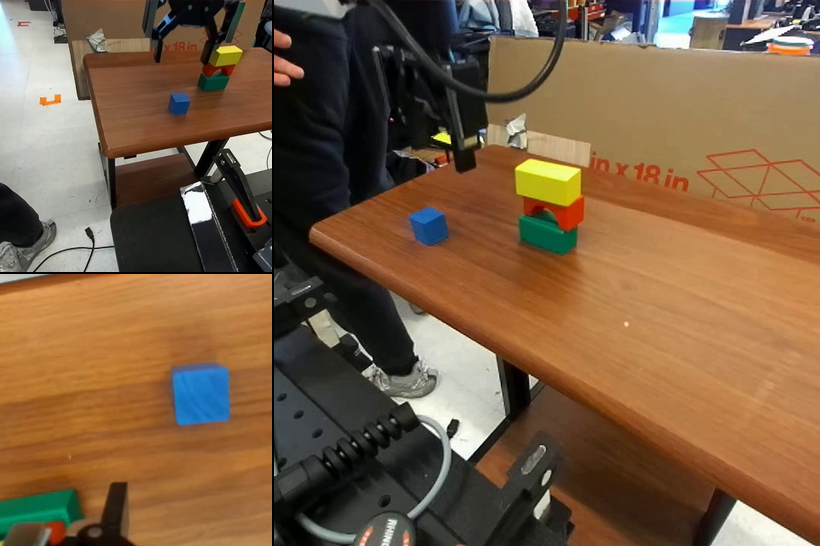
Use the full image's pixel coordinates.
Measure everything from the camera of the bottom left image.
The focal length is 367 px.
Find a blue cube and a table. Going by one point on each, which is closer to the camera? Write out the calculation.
Blue cube: pixel (201, 394), depth ≈ 19.1 cm
Table: pixel (44, 424), depth ≈ 22.8 cm
Compare the depths: 19.1 < 22.8
Closer: blue cube
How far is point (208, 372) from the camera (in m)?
0.187
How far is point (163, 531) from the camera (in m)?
0.259
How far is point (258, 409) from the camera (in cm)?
22.7
